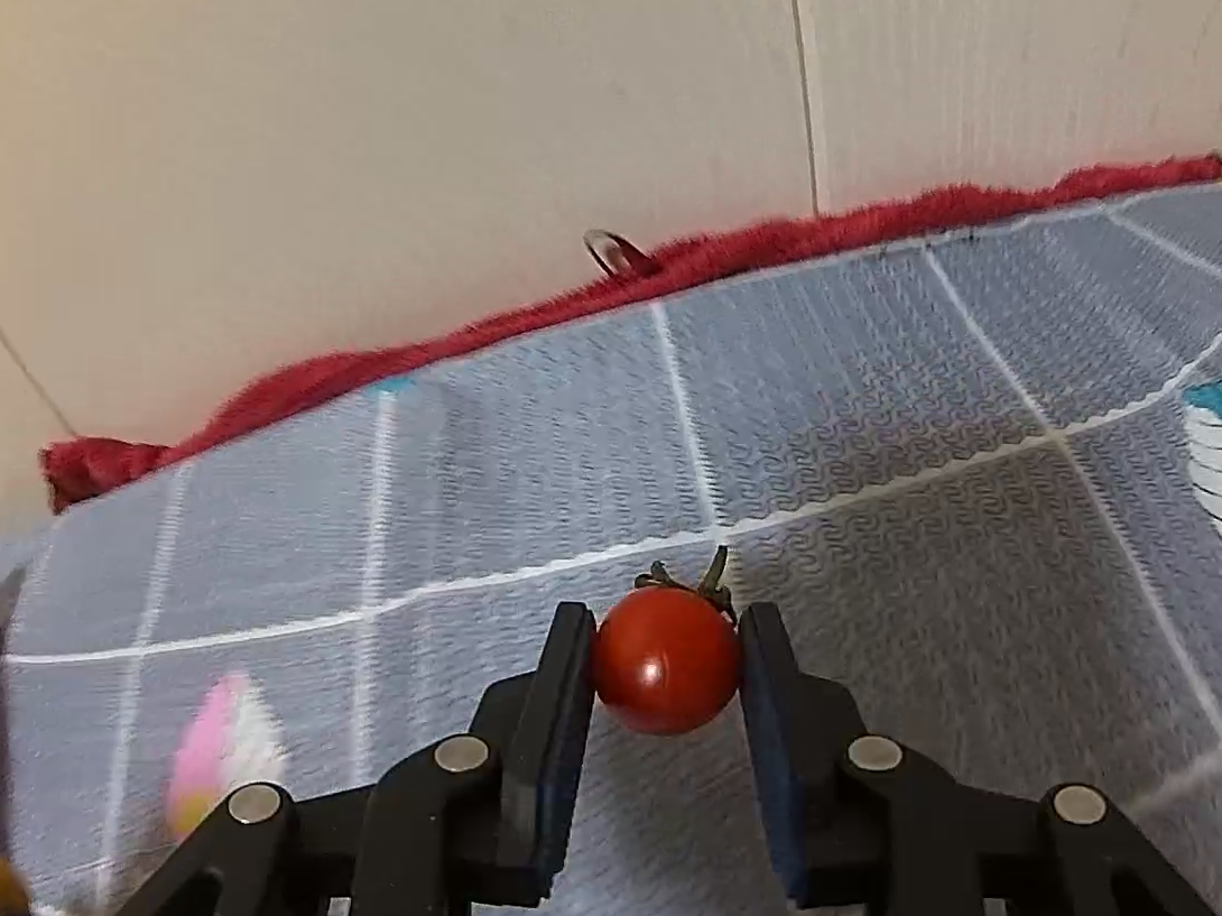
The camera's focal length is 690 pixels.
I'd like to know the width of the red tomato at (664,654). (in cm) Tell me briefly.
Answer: Something like 2.5 centimeters.
